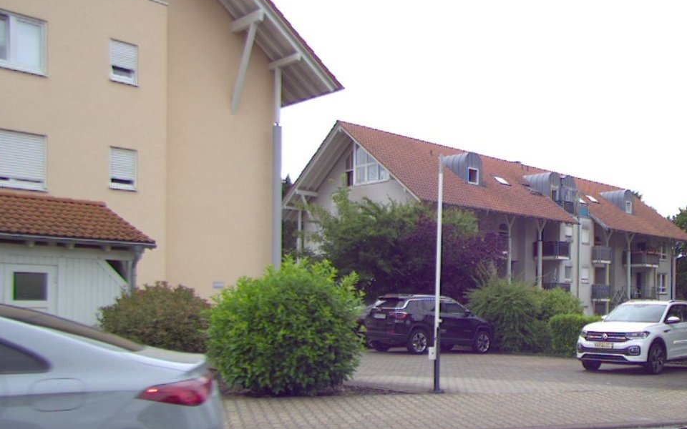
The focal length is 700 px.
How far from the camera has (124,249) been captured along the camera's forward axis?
50.1 feet

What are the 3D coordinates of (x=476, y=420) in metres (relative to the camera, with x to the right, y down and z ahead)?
(1.54, 2.30, 7.94)

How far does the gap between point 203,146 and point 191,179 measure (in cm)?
108

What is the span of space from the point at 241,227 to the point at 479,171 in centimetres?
2621

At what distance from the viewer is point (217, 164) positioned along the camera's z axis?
23255 millimetres

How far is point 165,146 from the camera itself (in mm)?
22328

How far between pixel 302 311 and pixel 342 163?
36.8m

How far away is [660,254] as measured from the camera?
187 feet

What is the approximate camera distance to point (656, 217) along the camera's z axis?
57955mm

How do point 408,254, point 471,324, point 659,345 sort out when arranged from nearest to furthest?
point 659,345
point 471,324
point 408,254

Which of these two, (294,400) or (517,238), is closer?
(294,400)

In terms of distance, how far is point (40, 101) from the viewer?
64.8 ft

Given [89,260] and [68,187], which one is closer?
[89,260]

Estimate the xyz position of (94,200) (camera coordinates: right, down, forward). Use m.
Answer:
(-5.31, -0.22, 16.90)

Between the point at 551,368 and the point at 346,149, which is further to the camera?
the point at 346,149

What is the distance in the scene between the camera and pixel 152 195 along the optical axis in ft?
69.8

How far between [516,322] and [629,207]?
131ft

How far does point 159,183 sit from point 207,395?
17801 millimetres

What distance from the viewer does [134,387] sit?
162 inches

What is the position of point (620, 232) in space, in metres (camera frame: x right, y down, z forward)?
(22.75, 1.23, 55.45)

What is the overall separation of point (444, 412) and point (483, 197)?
34.2 metres

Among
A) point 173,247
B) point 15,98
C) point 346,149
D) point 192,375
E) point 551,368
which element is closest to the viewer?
point 192,375

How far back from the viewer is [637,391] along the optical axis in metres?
9.84
